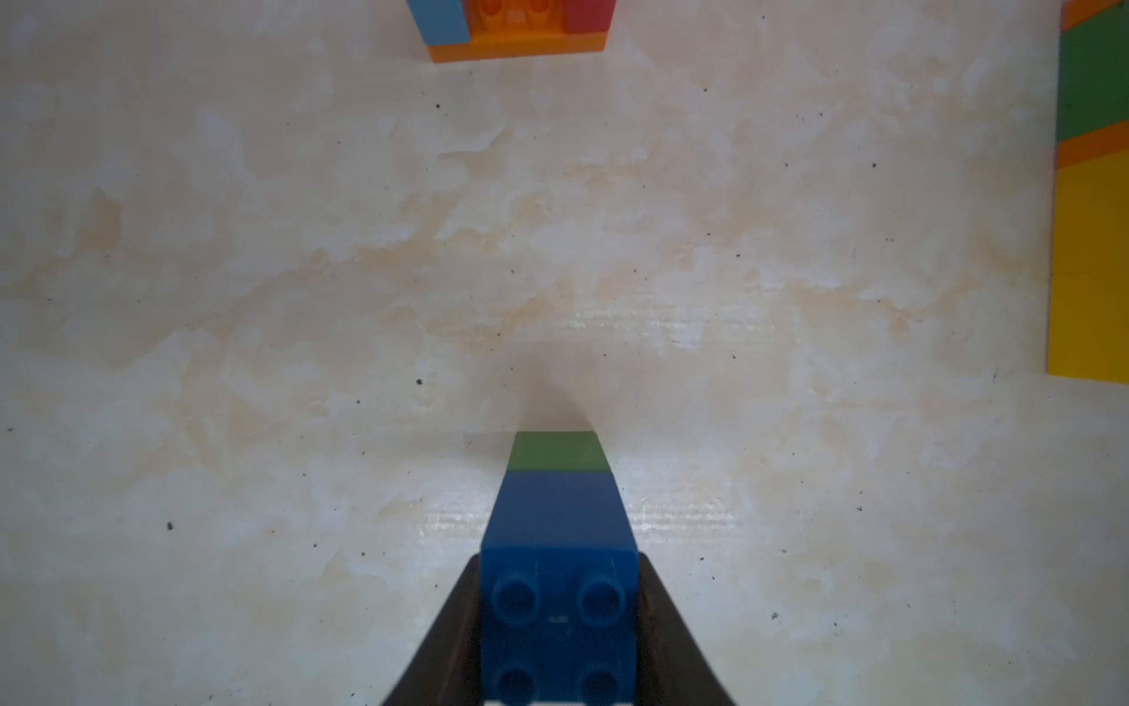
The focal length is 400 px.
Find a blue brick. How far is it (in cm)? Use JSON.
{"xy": [558, 542], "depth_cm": 8.0}
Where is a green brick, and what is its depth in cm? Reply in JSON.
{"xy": [543, 449], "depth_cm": 14.2}
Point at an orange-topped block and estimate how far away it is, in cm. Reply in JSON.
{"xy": [515, 27], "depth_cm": 13.5}
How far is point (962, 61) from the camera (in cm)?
15.1
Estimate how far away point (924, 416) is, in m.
0.161
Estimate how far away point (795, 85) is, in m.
0.150
